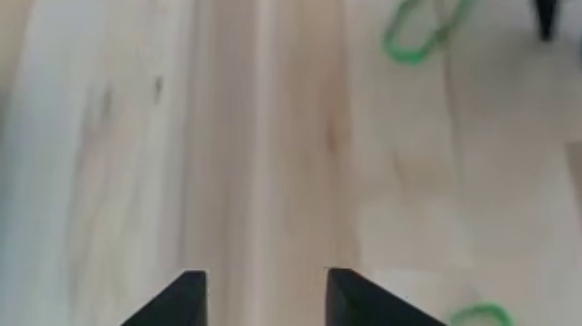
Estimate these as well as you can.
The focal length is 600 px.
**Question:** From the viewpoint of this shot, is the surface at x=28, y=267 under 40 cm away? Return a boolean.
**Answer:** true

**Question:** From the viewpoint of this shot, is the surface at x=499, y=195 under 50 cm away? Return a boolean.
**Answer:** true

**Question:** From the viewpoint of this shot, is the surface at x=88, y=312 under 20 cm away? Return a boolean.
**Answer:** false

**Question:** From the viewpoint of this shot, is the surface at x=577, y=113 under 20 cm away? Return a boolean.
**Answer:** false

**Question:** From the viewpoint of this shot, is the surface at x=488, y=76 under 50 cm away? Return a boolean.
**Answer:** true

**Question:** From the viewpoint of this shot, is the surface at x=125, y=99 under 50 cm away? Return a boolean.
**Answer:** true

